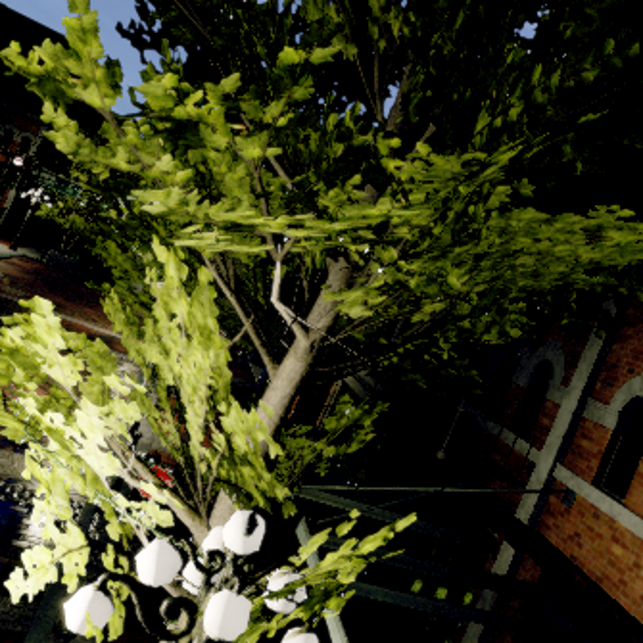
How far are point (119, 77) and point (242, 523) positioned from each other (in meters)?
3.03

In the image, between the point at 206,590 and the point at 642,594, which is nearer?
the point at 206,590

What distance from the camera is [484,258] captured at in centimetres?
406

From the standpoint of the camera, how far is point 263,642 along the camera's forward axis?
9489 millimetres

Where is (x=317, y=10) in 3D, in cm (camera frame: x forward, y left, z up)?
(512, 0, 261)

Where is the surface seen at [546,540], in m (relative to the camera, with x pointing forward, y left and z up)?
(7.00, -2.69, -2.58)

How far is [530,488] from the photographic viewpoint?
7.49 meters

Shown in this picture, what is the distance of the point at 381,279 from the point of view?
386cm

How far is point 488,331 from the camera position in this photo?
5.19m

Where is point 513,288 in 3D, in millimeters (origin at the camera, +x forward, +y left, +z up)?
(5123, -1692, 290)

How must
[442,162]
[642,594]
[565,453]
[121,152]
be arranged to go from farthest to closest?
[565,453]
[642,594]
[121,152]
[442,162]

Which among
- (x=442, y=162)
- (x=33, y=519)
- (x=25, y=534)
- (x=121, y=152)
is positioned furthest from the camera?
(x=25, y=534)

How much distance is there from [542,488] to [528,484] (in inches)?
10.8

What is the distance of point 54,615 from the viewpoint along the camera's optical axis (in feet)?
28.1

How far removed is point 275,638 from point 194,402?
20.9 ft

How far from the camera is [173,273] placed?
4410 mm

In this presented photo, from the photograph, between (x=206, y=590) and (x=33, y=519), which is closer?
(x=33, y=519)

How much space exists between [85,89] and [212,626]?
352 cm

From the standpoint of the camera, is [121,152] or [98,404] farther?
[98,404]

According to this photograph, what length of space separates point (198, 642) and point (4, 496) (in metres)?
8.76

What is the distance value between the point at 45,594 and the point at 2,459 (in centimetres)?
433

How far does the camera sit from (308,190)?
3173 mm

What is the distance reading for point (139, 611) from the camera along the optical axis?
12.5 feet
